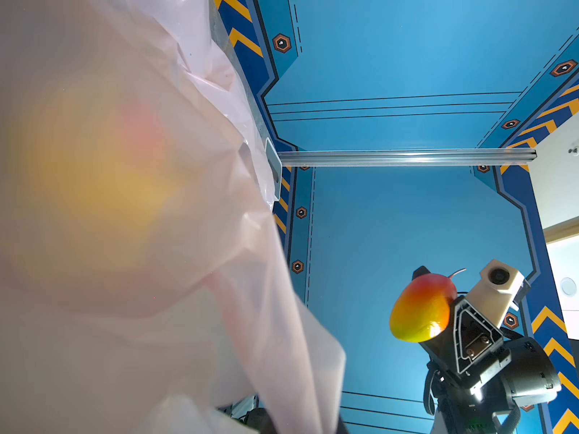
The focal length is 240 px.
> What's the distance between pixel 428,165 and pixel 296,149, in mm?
521 millimeters
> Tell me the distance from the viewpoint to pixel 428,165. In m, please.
0.902 meters
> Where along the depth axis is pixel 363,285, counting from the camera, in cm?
83.1 centimeters
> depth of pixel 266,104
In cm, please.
77.6 centimeters
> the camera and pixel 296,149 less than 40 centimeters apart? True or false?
False
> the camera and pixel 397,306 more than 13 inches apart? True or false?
False
